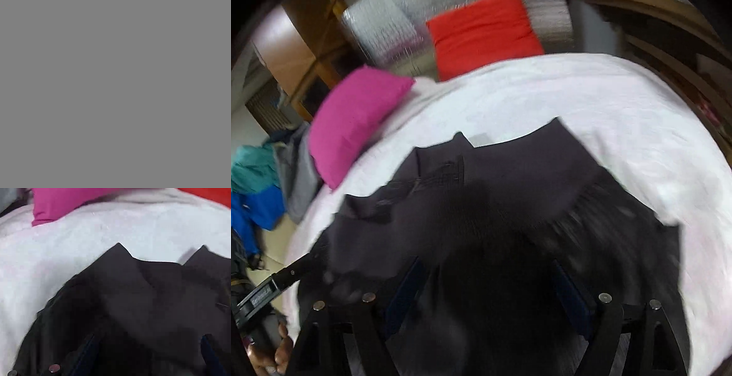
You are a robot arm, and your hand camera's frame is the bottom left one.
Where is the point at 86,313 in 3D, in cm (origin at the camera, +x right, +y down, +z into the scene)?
(-2.9, 3.1, 15.5)

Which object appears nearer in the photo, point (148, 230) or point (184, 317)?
point (184, 317)

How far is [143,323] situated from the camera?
0.15 meters

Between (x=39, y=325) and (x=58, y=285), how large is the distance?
0.282 ft

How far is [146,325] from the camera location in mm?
153

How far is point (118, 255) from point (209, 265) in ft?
0.50

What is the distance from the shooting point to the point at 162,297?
0.590ft

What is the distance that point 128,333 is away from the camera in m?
0.15

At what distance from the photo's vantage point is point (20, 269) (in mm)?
232

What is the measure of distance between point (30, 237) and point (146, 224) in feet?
0.80

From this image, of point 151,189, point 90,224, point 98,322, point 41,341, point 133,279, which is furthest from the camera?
point 151,189

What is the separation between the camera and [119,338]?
0.461 ft

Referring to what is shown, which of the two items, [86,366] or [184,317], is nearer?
[86,366]

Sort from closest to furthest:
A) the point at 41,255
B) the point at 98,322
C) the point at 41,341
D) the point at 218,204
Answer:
the point at 41,341 < the point at 98,322 < the point at 41,255 < the point at 218,204

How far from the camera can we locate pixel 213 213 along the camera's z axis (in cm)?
40.6

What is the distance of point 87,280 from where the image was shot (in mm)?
190

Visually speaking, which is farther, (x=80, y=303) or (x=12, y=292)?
(x=12, y=292)

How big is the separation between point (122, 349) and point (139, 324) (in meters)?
0.03

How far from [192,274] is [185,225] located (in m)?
0.19

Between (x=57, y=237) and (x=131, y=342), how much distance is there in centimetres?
23.4

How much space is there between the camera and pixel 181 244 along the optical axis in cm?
29.5

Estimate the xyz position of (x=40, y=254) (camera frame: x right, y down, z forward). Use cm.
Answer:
(-13.3, -4.8, 25.2)

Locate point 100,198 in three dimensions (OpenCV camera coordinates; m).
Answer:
(-0.046, -0.213, 0.369)
